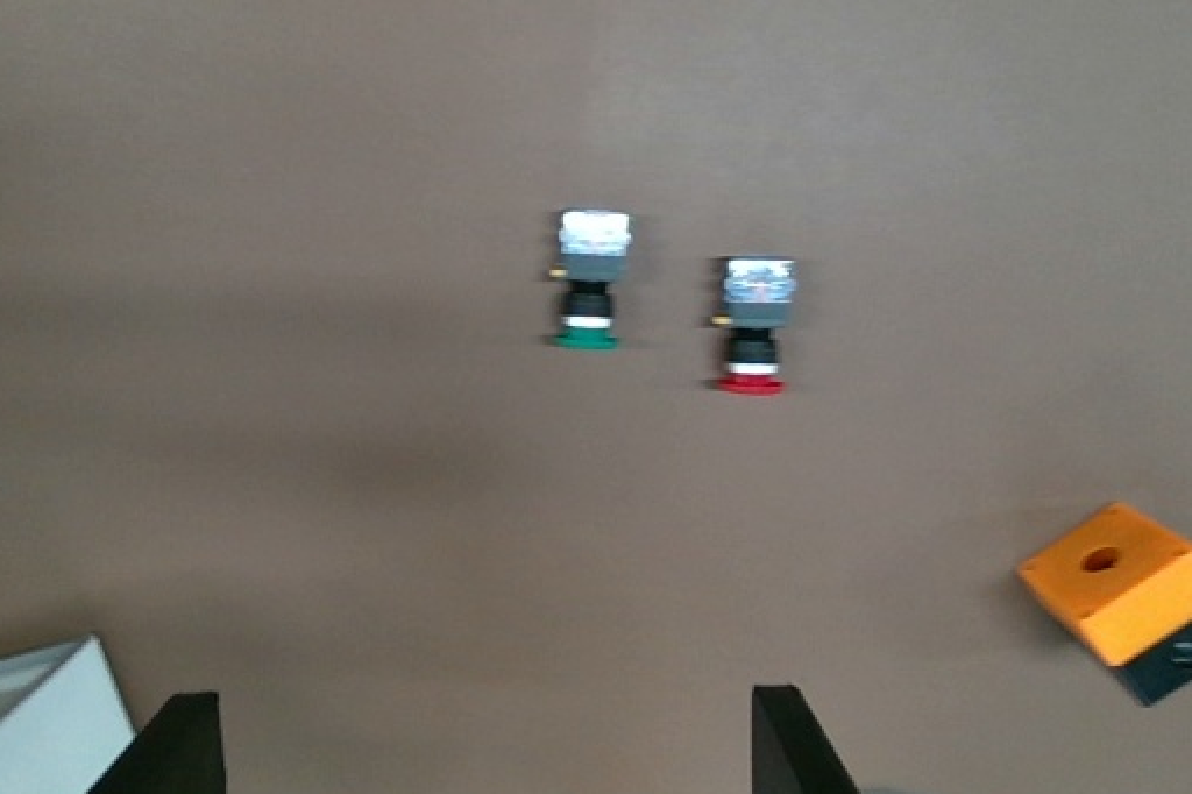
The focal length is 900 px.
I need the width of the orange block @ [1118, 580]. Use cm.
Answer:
approx. 7.6 centimetres
